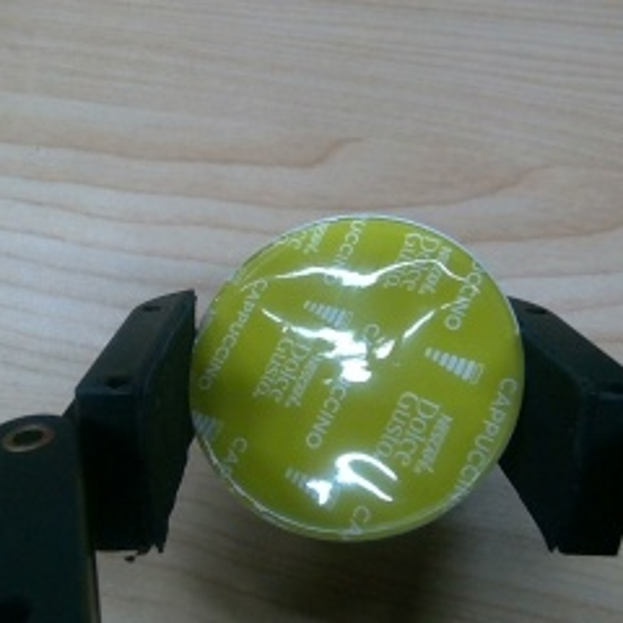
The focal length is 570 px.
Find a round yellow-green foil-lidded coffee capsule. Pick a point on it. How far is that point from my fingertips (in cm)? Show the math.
Where the fingertips would meet: pixel (324, 344), depth ~ 11.2 cm
Round yellow-green foil-lidded coffee capsule: pixel (359, 359), depth ~ 8.4 cm
Forward = object depth - fingertip depth = 8.4 - 11.2 = -2.8 cm
Right of the fingertips ~ 0.3 cm
Down from the fingertips ~ 0.1 cm
Straight-line distance = sqrt(forward**2 + right**2 + down**2) = sqrt((-2.8)**2 + 0.3**2 + 0.1**2) = 2.8 cm
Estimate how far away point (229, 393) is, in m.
0.088
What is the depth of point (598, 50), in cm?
18.1
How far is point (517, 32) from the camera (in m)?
0.185
